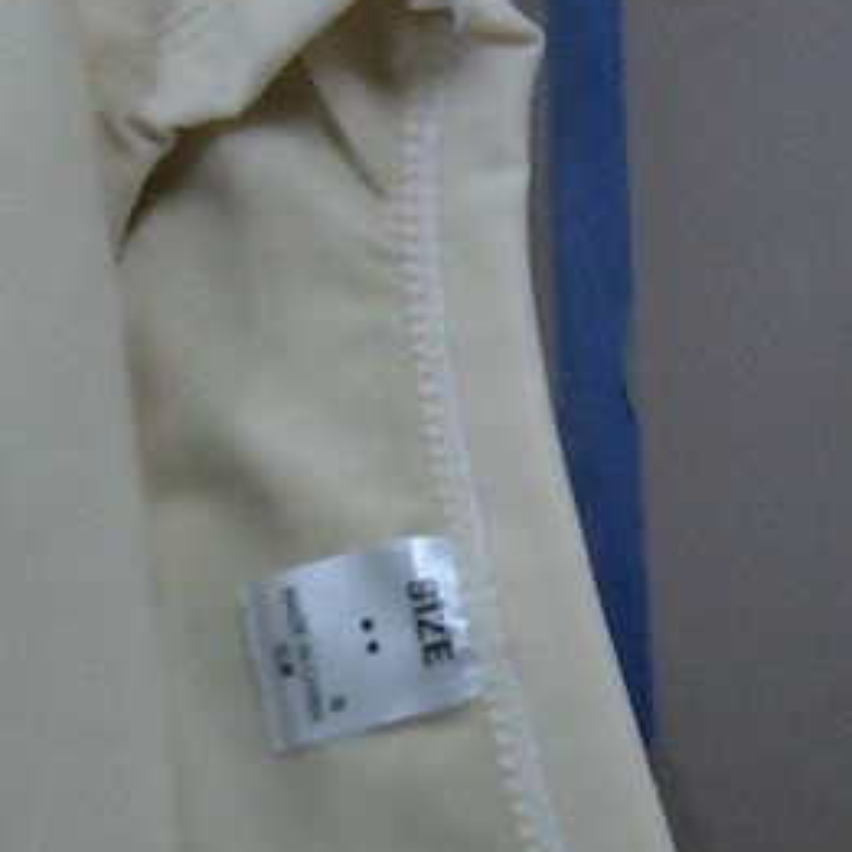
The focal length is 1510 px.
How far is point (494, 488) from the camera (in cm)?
17.8
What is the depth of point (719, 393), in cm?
18.1
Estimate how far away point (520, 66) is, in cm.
19.3
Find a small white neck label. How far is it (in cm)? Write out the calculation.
Location: (360, 644)
Edges: (255, 667), (464, 615)
Apparent size = sqrt((464 - 255)^2 + (667 - 615)^2) = 215 px
Actual size ≈ 2.5 cm
Distance = focal length * actual size / apparent size = 1510 * 2.5 / 215 = 17.6 cm
